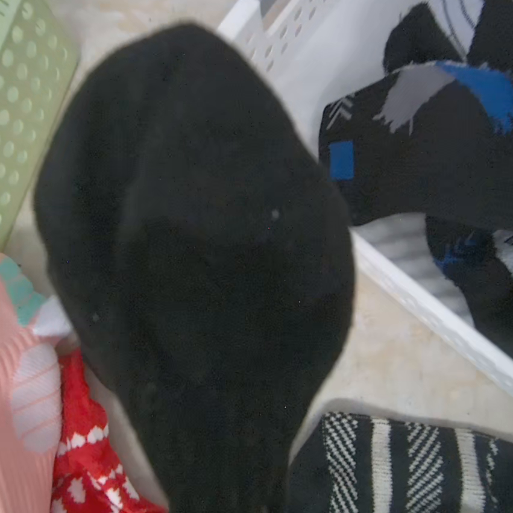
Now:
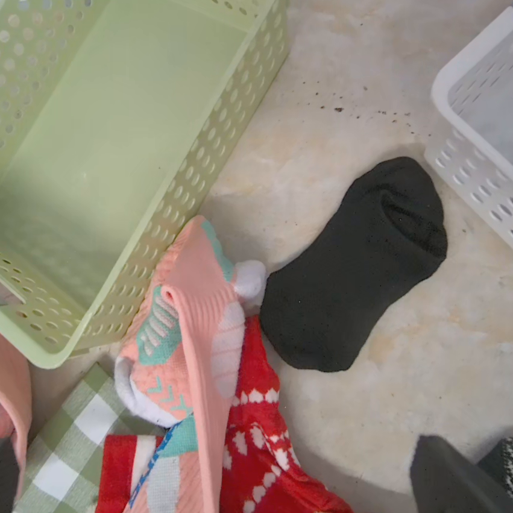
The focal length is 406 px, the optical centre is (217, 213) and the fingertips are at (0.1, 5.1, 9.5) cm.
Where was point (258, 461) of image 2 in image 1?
[99, 504]
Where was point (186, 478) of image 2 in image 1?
out of view
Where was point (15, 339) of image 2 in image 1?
out of view
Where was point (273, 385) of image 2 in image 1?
[97, 422]
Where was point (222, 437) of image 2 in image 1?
[42, 498]
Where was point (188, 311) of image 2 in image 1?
out of view
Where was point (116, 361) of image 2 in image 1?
out of view
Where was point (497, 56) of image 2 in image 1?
[252, 42]
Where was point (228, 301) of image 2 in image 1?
[24, 348]
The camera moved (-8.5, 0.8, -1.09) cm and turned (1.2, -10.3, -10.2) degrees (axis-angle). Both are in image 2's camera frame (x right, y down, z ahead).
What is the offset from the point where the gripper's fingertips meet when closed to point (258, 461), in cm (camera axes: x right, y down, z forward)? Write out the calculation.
Match in image 1: (99, 504)
Lens distortion: small
Without the rotation = (99, 504) rotated by (-1.2, 10.3, 10.2) degrees = (125, 485)
Parallax in x = 125 - 258 = -133 px
Pixels from centre = 125 - 217 = -92 px
Depth = (focal length * move right - pixels from centre * move ahead) / parallax = (406 * (-8.5) - (-92) * (-1.09)) / (-133) = (-3451 - 100.28) / (-133) = -3551.28 / (-133) = 26.7 cm
Right of the camera ~ 2.7 cm
Down from the camera ~ 15.1 cm
From the fingertips = (right, down, depth) - fingertips = (2.7, 15.1, 26.7) - (0.1, 5.1, 9.5) = (2.6, 10.0, 17.2) cm
Is that point where the fingertips would close? no
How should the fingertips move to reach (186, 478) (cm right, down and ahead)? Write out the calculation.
Match in image 1: out of view, so can't triangulate
Depth ~ 25.4 cm
Right of the camera ~ -1.9 cm
Down from the camera ~ 15.4 cm
From the fingertips = (right, down, depth) - fingertips = (-1.9, 15.4, 25.4) - (0.1, 5.1, 9.5) = (-2.0, 10.3, 15.9) cm
Is that point where the fingertips would close? no
